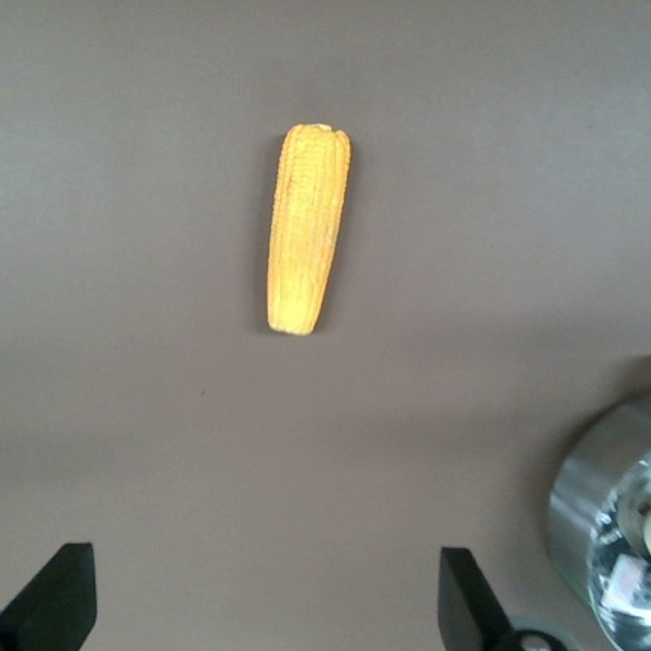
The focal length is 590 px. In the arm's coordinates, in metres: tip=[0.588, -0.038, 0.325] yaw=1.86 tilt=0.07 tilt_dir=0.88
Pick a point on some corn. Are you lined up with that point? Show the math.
Corn: at (315, 155)
Where the gripper would land: (279, 351)
Error right in the picture ≈ 0.029 m
Error up in the picture ≈ 0.149 m
Picture right, in the arm's axes = (cos(yaw), sin(yaw)) = (cos(1.86), sin(1.86)) = (-0.285, 0.958)
Picture up, in the arm's axes = (-sin(yaw), cos(yaw)) = (-0.958, -0.285)
Move = error right × picture right + error up × picture up = 0.029 × (-0.285, 0.958) + 0.149 × (-0.958, -0.285) = (-0.151, -0.015) m
New position = tip + move = (0.588, -0.038) + (-0.151, -0.015) = (0.437, -0.053) m
Length of the move = √((-0.151)² + (-0.015)²) = 0.152 m
Lined up (within 0.02 m)? 0.152 ≥ 0.02, so no
